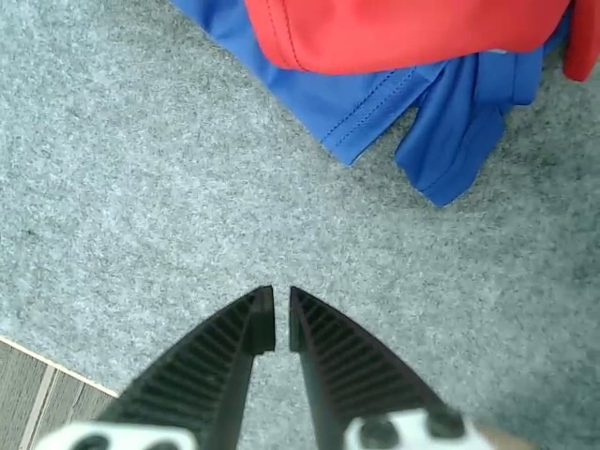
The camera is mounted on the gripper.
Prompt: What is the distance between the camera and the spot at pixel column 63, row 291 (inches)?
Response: 10.7 in or so.

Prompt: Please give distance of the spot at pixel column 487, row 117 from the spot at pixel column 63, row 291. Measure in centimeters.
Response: It comes to 26.8 cm.

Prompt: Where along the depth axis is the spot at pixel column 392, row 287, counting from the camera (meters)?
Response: The camera is 0.245 m from the spot at pixel column 392, row 287.

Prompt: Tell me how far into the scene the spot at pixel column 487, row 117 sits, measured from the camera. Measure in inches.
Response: Roughly 8.2 in from the viewpoint.

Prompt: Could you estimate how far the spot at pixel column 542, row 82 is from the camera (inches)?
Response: Approximately 8.6 in.

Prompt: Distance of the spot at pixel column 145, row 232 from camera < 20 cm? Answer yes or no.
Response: no

